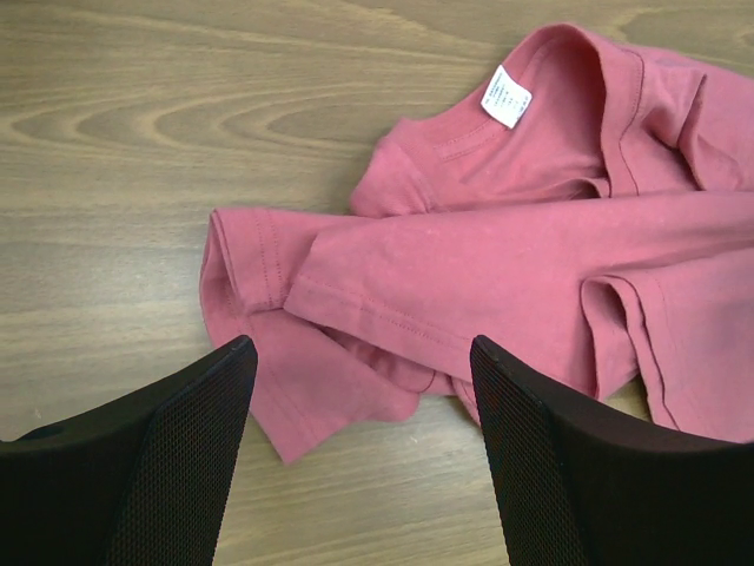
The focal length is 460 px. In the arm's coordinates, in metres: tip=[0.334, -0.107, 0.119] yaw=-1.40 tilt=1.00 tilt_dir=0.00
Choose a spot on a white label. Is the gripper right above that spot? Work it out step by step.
White label: pixel (507, 99)
Going straight down, the gripper lands at: (327, 343)
Error right in the image ≈ 0.109 m
Error up in the image ≈ 0.144 m
Image right, in the arm's axes = (cos(yaw), sin(yaw)) = (cos(-1.40), sin(-1.40)) = (0.170, -0.985)
Image up, in the arm's axes = (-sin(yaw), cos(yaw)) = (0.985, 0.170)
Move = error right · image right + error up · image up = 0.109 · (0.170, -0.985) + 0.144 · (0.985, 0.170) = (0.160, -0.083) m
Goal = tip + move = (0.334, -0.107) + (0.160, -0.083) = (0.494, -0.190) m
Distance to move = √(0.160² + (-0.083)²) = 0.180 m
Lined up (within 0.02 m)? 0.180 ≥ 0.02, so no
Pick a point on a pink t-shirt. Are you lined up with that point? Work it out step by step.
Pink t-shirt: pixel (582, 235)
Going straight down, the gripper lands at: (327, 343)
Error right in the image ≈ 0.145 m
Error up in the image ≈ 0.059 m
Image right, in the arm's axes = (cos(yaw), sin(yaw)) = (cos(-1.40), sin(-1.40)) = (0.170, -0.985)
Image up, in the arm's axes = (-sin(yaw), cos(yaw)) = (0.985, 0.170)
Move = error right · image right + error up · image up = 0.145 · (0.170, -0.985) + 0.059 · (0.985, 0.170) = (0.083, -0.133) m
Goal = tip + move = (0.334, -0.107) + (0.083, -0.133) = (0.417, -0.240) m
Distance to move = √(0.083² + (-0.133)²) = 0.157 m
Lined up (within 0.02 m)? 0.157 ≥ 0.02, so no
